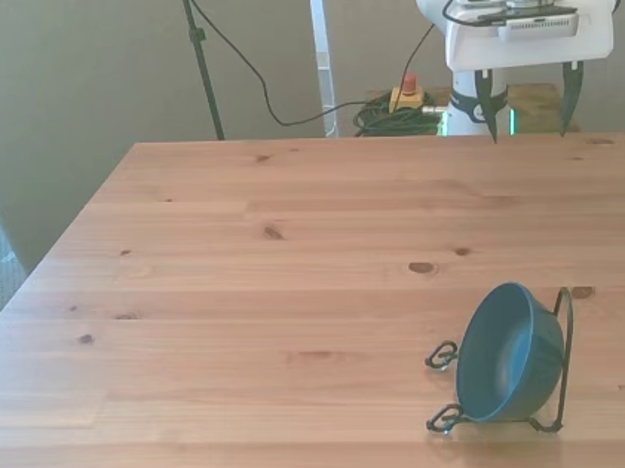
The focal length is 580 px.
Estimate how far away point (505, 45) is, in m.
0.690
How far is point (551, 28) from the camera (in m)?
0.683
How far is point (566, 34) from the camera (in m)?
0.683
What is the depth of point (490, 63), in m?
0.700
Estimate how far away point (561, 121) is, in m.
0.741
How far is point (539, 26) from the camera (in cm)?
68.2
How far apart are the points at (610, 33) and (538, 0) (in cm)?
10.5
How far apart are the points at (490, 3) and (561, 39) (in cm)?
9.9
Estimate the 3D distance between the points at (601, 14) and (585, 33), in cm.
2.7
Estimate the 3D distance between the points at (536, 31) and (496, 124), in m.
0.123
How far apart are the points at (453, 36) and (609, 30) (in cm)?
18.2
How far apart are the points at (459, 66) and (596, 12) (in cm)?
16.7
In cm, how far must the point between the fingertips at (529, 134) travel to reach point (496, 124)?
5.0
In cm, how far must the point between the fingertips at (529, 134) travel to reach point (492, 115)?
6.1
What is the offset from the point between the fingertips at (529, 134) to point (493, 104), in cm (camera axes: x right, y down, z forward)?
-5.1, -3.5, -2.8
